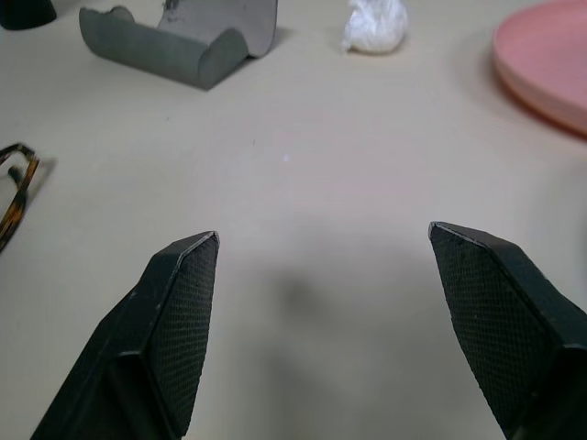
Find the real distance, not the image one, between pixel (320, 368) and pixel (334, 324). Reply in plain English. 1.9 centimetres or so.
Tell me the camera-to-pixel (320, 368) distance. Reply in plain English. It's roughly 12.1 centimetres from the lens.
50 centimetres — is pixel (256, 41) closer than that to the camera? yep
